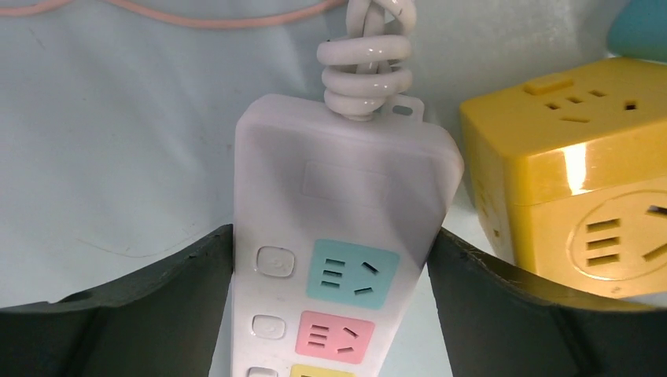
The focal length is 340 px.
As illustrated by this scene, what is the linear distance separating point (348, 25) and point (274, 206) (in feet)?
0.21

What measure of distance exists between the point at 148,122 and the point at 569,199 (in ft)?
0.54

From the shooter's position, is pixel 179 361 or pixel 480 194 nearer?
pixel 179 361

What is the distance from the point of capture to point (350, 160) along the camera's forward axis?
10.5cm

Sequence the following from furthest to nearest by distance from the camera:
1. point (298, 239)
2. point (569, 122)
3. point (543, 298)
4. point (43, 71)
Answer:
point (43, 71)
point (298, 239)
point (569, 122)
point (543, 298)

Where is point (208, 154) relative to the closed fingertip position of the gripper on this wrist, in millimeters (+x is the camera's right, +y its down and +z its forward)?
(-59, -35, 11)

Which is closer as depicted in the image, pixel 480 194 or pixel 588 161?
pixel 588 161

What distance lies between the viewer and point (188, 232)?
0.602ft

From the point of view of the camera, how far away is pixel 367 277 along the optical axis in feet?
0.42

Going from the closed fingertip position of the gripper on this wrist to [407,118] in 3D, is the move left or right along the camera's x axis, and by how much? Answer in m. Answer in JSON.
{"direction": "right", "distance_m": 0.025}

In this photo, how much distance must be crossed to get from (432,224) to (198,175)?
11.4 cm

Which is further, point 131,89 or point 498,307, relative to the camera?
point 131,89

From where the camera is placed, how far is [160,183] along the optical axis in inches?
6.68

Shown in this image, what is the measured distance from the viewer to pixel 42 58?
144mm

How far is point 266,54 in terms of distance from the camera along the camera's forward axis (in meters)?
0.14

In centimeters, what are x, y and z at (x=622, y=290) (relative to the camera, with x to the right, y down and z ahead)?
(8.7, 3.1, 10.2)

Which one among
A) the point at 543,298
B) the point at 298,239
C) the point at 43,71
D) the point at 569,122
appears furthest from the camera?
the point at 43,71

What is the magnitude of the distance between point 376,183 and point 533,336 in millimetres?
58

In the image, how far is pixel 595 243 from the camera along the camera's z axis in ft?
0.32

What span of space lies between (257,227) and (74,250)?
0.15 m

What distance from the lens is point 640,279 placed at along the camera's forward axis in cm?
10.0

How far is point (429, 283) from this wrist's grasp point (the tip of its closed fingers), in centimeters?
7.2

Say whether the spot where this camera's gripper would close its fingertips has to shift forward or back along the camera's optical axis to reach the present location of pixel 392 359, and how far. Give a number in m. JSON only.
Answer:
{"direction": "forward", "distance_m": 0.070}

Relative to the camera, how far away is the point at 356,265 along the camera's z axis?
0.13 meters

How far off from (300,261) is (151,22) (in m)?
0.11

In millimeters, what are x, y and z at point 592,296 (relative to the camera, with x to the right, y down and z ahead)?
(55, 23, 72)

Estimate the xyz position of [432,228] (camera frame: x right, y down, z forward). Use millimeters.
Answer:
(33, 13, 115)
